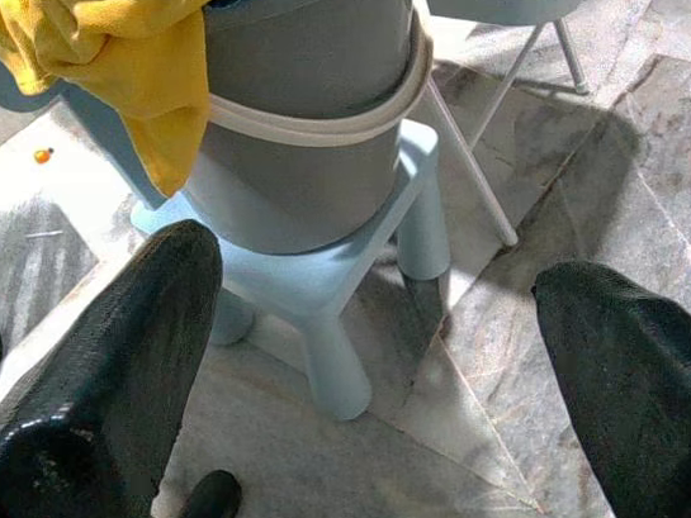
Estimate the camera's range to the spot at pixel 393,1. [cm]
35.7 centimeters
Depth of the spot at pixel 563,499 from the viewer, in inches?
25.4 inches
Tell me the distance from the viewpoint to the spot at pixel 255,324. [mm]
821 millimeters
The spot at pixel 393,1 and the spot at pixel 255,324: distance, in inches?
22.6 inches
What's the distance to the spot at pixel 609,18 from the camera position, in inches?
44.1 inches
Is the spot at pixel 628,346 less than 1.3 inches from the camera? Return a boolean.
false
